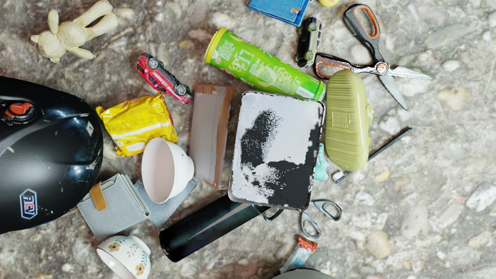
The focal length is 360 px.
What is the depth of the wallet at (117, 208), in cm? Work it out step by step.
Edges: (84, 220), (138, 193)
Real size across the view ≈ 11.6 cm
Size in the image = √((138 - 84)² + (220 - 193)²) = 60 px
Depth = focal length × real size / size in the image = 360 × 11.6 / 60 = 69.6 cm
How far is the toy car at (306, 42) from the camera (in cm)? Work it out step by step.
Edges: (310, 16), (305, 67)
Real size across the view ≈ 9.3 cm
Size in the image = √((310 - 305)² + (67 - 16)²) = 51 px
Depth = focal length × real size / size in the image = 360 × 9.3 / 51 = 65.6 cm
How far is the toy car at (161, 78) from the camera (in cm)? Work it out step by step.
Edges: (139, 57), (188, 103)
Real size across the view ≈ 12.3 cm
Size in the image = √((188 - 139)² + (103 - 57)²) = 67 px
Depth = focal length × real size / size in the image = 360 × 12.3 / 67 = 66.1 cm
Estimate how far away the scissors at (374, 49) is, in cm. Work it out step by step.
Edges: (343, 18), (432, 78)
Real size across the view ≈ 20.1 cm
Size in the image = √((432 - 343)² + (78 - 18)²) = 107 px
Depth = focal length × real size / size in the image = 360 × 20.1 / 107 = 67.6 cm
